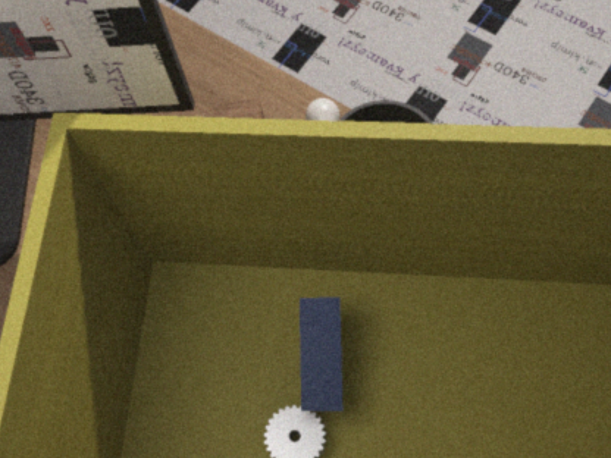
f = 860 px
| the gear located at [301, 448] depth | 61 centimetres |
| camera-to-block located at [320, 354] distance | 61 centimetres |
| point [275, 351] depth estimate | 66 centimetres |
